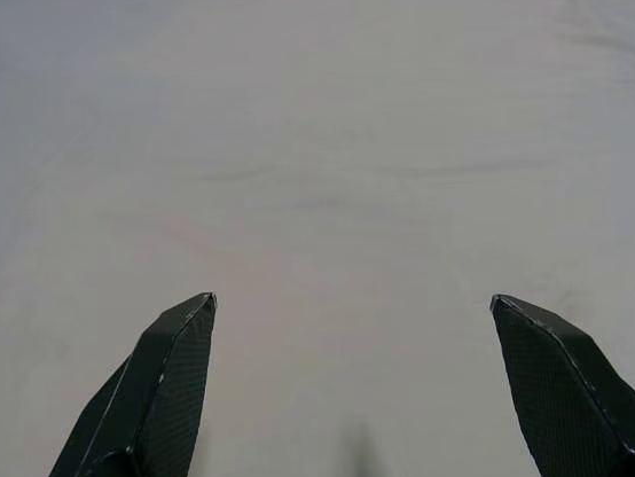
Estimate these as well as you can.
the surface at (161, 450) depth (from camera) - 2.8 in.
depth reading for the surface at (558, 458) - 3.1 in.
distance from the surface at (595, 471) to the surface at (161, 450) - 2.6 in.
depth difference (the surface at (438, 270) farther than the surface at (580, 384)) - 7.8 in.
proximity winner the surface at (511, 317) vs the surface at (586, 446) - The surface at (586, 446).
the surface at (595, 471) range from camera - 2.7 in.
